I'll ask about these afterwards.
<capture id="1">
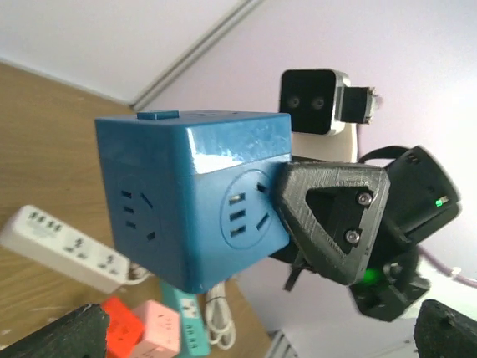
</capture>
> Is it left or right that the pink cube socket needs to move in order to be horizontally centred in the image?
right
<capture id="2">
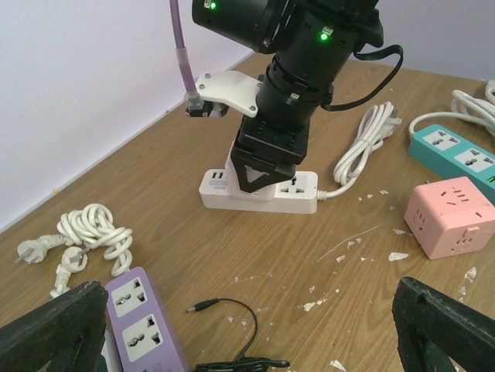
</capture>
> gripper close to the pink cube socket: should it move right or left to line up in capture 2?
right
